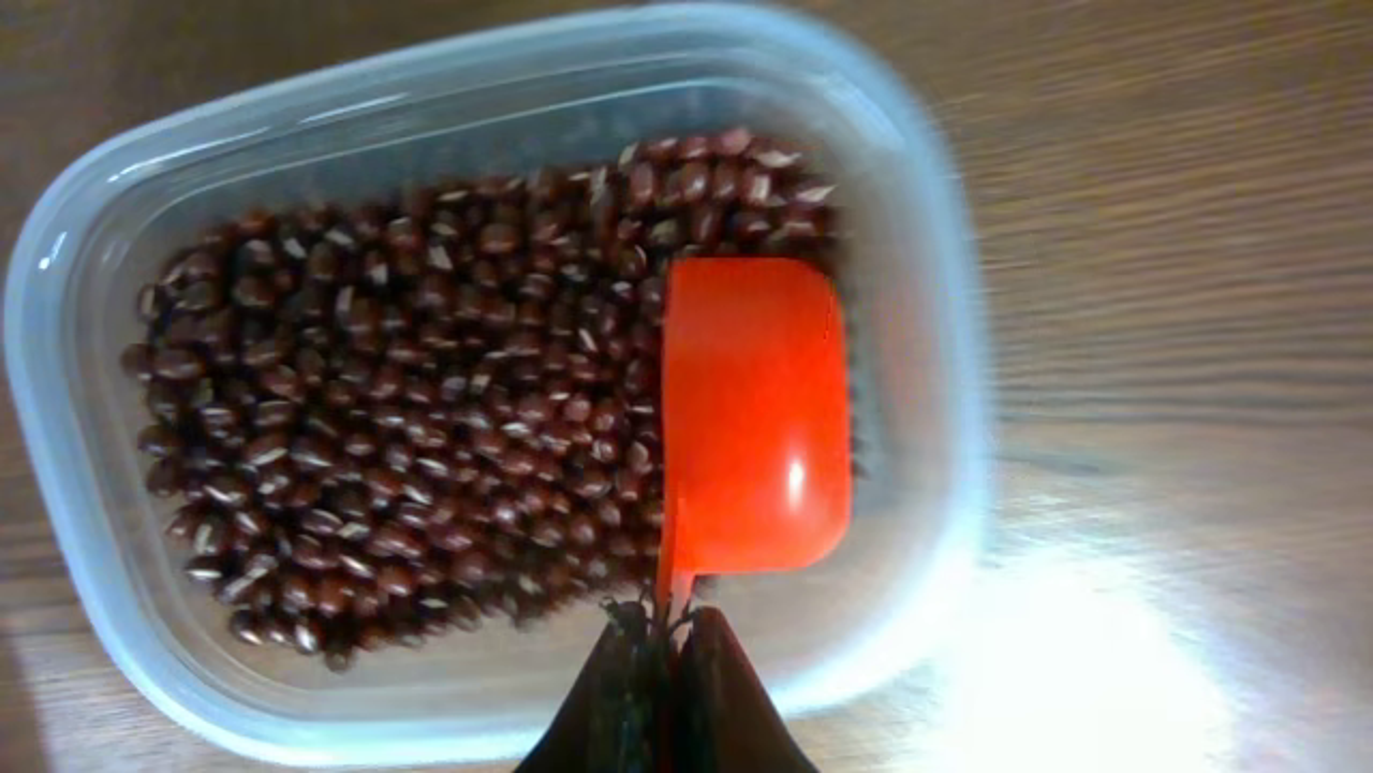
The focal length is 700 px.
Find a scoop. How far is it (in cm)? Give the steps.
Position in the image: (756, 385)
Opposite edges: (753, 570), (761, 259)
Size in pixels = sqrt((761 - 753)^2 + (570 - 259)^2) = 311 px
Physical size: about 5.6 cm
Distance = focal length * physical size / size in pixels = 700 * 5.6 / 311 = 12.6 cm
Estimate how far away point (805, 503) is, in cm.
11.8
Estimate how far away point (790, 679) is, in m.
0.188
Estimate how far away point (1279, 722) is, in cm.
18.6
